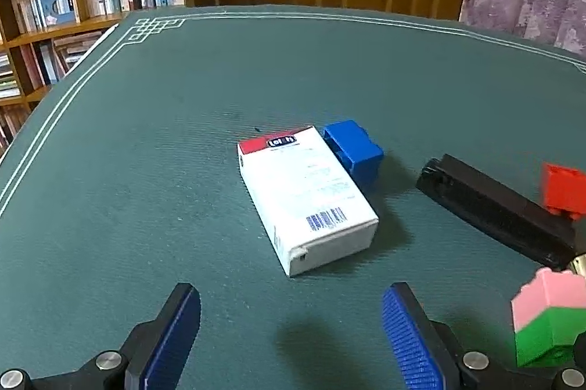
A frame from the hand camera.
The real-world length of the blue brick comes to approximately 1.5 inches.
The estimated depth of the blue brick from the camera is 7.3 inches.
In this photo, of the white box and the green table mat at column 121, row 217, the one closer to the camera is the white box.
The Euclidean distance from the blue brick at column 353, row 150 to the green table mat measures 5.5 inches.
